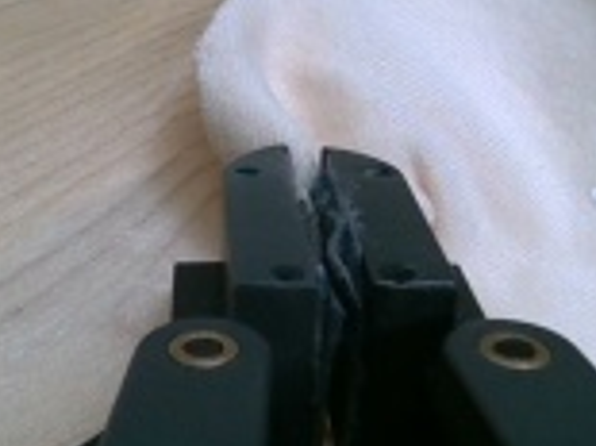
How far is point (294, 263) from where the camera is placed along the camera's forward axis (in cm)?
8.0

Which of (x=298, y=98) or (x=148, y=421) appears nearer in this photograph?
(x=148, y=421)

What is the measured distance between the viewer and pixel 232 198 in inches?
3.56

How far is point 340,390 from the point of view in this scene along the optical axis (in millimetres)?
83

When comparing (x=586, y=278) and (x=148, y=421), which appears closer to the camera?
(x=148, y=421)

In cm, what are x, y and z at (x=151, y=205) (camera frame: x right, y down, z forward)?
(-2.0, -0.2, 11.4)

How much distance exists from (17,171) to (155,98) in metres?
0.024

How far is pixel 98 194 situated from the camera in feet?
0.366

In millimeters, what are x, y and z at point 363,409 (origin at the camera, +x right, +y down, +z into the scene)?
(6, 18, 80)

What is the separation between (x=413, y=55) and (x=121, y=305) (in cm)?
5.7

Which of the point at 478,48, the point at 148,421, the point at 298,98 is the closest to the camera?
the point at 148,421

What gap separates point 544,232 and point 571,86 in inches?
1.26

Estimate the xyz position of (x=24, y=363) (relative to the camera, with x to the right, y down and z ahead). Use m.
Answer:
(-0.033, 0.017, 0.098)

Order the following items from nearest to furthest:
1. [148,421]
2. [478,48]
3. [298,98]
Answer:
1. [148,421]
2. [298,98]
3. [478,48]

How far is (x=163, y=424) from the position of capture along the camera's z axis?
6.3 centimetres

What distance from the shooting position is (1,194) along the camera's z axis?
0.107m

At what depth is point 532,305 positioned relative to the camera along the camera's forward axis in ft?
0.360

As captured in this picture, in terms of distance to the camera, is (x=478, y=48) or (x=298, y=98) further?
(x=478, y=48)

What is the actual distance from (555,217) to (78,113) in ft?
0.226

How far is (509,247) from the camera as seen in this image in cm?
11.4

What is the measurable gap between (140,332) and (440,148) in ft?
0.158

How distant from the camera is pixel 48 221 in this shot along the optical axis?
107 millimetres
